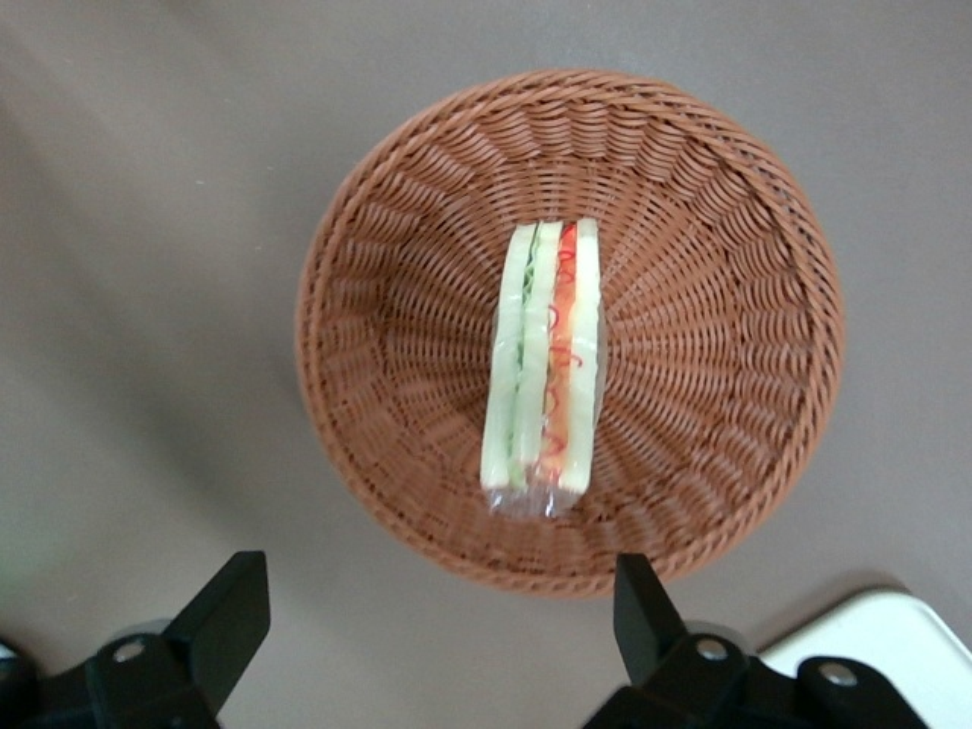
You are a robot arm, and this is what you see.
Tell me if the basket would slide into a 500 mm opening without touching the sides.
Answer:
yes
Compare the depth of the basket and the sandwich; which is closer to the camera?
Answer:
the sandwich
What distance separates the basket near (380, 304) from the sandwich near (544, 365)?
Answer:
about 135 mm
